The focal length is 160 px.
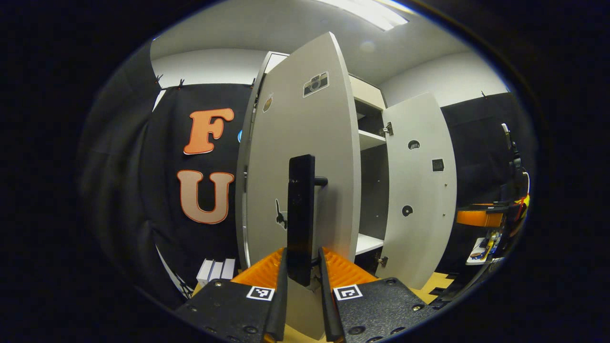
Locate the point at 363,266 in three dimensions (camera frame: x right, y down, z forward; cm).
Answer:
(27.5, 48.3, 54.2)

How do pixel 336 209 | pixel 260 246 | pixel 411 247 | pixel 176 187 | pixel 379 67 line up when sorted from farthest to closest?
pixel 379 67
pixel 176 187
pixel 411 247
pixel 260 246
pixel 336 209

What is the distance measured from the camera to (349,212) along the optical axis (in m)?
0.120

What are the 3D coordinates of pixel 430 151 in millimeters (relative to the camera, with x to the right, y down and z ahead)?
(386, -76, 345)

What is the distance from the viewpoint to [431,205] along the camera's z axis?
33.4 centimetres

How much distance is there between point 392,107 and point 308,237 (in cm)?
60.2

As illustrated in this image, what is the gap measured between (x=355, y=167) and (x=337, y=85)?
4.18 inches

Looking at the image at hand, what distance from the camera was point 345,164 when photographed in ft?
0.420

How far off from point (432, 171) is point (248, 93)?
98.5cm

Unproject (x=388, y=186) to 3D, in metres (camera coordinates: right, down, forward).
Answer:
(0.317, 0.053, 0.509)

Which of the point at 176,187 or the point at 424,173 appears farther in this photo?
the point at 176,187

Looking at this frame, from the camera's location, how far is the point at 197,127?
612 millimetres

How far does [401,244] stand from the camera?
0.405m

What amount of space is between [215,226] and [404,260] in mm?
813

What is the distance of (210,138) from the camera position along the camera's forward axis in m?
0.635

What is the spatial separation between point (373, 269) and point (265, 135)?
2.299 feet

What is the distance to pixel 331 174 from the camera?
0.139 m

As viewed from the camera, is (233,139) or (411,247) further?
(233,139)

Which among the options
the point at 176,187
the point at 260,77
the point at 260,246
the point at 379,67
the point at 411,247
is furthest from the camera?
the point at 379,67

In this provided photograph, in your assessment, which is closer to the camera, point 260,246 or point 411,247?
point 260,246

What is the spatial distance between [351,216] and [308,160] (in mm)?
63

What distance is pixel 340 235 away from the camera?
0.123 meters

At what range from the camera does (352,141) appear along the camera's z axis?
0.408 feet
